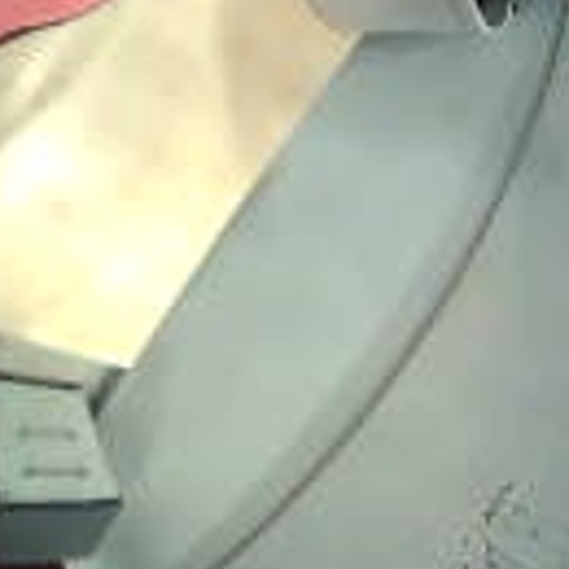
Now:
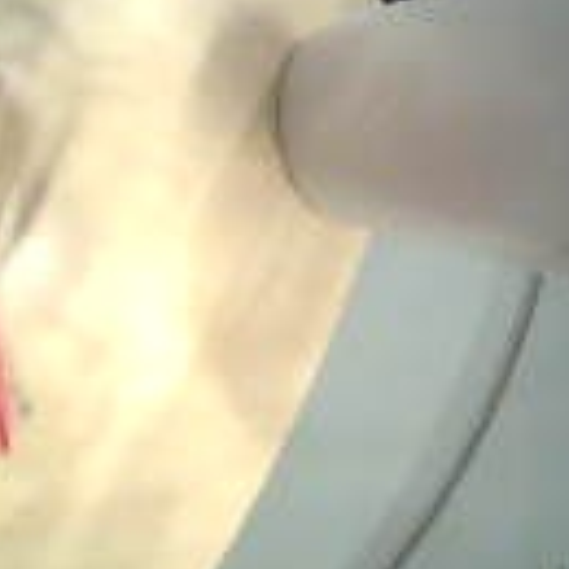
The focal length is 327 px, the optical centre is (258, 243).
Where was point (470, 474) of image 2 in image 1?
[419, 359]
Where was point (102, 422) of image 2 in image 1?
[149, 47]
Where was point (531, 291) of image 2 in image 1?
[497, 194]
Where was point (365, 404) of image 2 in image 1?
[330, 287]
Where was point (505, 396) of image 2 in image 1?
[460, 286]
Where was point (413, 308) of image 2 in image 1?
[388, 207]
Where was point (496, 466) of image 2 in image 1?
[446, 354]
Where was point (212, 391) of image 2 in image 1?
[218, 78]
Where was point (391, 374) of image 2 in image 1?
[359, 261]
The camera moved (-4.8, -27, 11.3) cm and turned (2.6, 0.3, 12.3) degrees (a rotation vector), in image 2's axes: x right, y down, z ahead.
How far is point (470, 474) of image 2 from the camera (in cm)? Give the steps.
Match in image 1: (419, 359)
Lens distortion: too large to triangulate
Depth ≈ 49.0 cm
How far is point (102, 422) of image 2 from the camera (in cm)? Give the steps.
Match in image 1: (149, 47)
Lens distortion: too large to triangulate
Depth ≈ 18.2 cm
